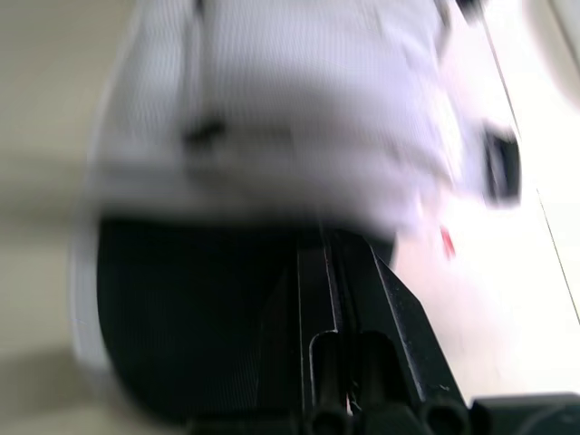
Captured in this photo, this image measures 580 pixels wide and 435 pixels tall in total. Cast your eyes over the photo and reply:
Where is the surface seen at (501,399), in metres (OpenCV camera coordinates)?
(0.033, 0.028, 0.054)

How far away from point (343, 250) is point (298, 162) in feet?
0.08

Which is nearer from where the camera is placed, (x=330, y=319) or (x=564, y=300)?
(x=330, y=319)

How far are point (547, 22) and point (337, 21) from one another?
34.0cm

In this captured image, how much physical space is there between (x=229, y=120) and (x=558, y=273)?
242 millimetres

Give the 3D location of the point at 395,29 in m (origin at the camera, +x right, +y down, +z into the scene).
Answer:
(0.025, -0.045, 0.084)

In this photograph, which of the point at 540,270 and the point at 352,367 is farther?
the point at 540,270

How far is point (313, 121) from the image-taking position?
0.07m

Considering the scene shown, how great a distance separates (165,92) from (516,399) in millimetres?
85

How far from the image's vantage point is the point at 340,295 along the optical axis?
0.07 meters

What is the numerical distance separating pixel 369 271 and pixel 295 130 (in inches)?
1.25

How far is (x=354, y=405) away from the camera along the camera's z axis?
59 mm

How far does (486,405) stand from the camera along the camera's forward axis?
0.05m

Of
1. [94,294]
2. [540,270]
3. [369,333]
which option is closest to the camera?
[369,333]

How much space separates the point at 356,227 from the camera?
0.09 metres

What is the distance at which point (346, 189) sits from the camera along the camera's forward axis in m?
0.08

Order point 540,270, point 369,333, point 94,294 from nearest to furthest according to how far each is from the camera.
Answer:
point 369,333
point 94,294
point 540,270

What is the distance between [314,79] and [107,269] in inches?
2.55

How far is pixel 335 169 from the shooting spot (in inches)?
2.89

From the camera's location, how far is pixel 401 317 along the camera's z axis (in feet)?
0.21

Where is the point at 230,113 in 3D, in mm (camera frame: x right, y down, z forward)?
(-12, -20, 69)

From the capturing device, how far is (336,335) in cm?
6.2

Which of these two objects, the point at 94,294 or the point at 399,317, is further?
the point at 94,294
